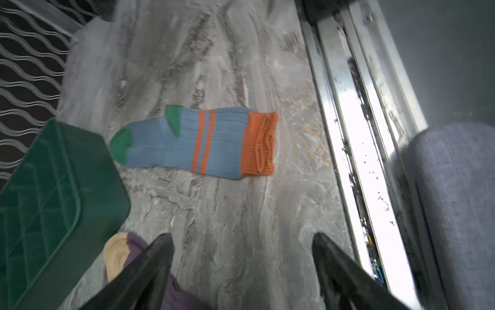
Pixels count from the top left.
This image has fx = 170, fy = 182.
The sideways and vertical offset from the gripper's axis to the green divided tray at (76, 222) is 22.6 cm to the left and 10.5 cm down.
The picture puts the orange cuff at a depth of 23.2 cm.
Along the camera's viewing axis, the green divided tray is 23.6 cm out.
